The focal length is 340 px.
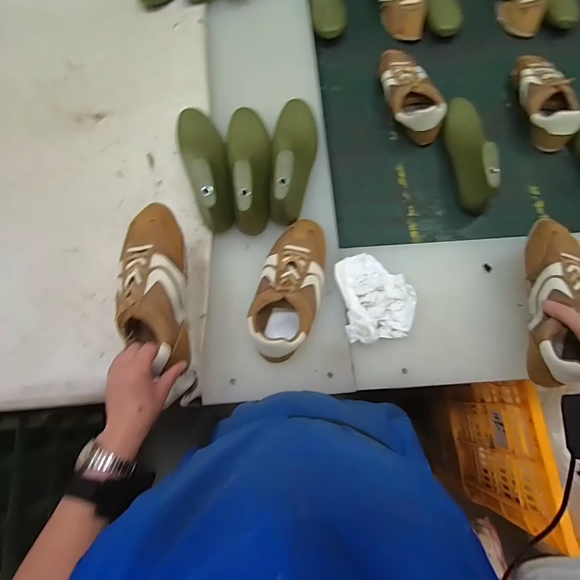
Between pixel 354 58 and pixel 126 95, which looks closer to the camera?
pixel 126 95

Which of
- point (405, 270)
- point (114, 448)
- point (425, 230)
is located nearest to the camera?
point (114, 448)

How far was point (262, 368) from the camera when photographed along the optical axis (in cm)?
54.2

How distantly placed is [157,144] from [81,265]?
0.904 ft

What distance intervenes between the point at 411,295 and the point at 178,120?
54.6cm

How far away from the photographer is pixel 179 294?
46.5cm

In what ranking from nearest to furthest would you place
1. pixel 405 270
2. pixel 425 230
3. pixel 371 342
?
pixel 371 342 < pixel 405 270 < pixel 425 230

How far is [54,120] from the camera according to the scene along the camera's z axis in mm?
698

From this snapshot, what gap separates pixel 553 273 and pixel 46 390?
2.549ft

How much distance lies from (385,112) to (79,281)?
69.4cm

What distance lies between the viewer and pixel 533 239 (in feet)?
1.678

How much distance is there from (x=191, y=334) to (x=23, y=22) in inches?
33.55

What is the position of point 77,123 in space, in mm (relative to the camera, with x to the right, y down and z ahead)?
(-436, -343, 697)

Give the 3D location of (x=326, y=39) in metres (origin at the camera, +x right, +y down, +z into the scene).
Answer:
(0.087, -0.589, 0.800)

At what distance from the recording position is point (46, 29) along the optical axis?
0.772 metres

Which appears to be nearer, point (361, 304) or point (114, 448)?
point (114, 448)

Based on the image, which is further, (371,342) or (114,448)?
(371,342)

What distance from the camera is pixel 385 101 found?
2.406 feet

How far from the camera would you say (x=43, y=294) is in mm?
582

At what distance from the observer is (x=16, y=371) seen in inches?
21.28

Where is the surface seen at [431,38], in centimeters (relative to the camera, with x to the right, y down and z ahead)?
(33.9, -60.3, 81.3)

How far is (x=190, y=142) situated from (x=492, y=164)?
543 millimetres

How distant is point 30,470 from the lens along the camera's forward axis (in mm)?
653
